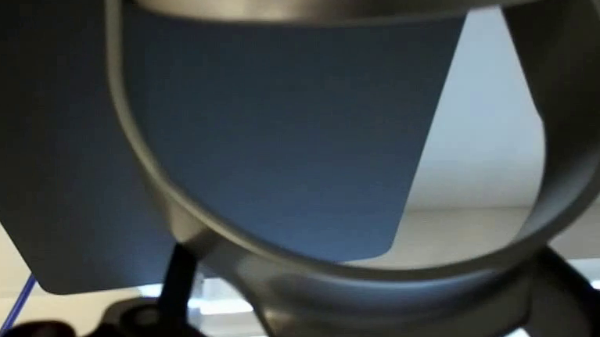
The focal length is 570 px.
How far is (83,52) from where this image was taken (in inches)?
7.67

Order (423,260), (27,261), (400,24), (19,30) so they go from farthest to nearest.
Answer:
(423,260)
(27,261)
(400,24)
(19,30)

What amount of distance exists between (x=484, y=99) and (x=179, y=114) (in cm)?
58.8

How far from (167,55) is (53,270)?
0.155m

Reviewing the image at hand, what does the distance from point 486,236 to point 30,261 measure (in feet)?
2.497

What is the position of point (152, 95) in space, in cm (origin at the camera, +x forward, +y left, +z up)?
(21.1, 5.5, 2.7)

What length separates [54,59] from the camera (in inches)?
7.63

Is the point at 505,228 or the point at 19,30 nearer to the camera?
the point at 19,30

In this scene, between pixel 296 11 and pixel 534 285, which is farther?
pixel 534 285

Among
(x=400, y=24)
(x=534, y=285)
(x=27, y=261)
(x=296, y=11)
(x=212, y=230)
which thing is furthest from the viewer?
(x=27, y=261)

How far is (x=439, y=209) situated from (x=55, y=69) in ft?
2.569

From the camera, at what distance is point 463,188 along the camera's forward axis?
87.8 centimetres

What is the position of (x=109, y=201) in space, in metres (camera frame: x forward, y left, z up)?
(0.258, 0.088, -0.015)

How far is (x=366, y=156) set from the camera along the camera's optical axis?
269mm

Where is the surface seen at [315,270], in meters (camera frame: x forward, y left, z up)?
(0.130, -0.003, -0.023)

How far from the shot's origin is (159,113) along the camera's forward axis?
8.63 inches

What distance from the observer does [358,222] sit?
310 mm

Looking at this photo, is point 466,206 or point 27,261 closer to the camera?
point 27,261

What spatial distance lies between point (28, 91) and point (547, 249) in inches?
6.89

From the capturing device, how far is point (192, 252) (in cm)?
14.3

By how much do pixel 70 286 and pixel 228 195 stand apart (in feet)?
0.377

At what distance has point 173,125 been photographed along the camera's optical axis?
225mm

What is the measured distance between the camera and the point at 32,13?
17.9 centimetres
